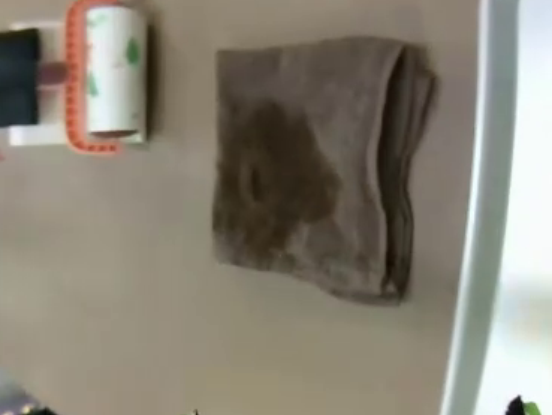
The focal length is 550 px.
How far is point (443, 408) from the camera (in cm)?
29.7
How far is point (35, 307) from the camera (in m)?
0.634
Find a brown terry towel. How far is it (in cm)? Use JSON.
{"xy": [319, 119], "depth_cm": 33.1}
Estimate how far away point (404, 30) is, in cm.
30.3
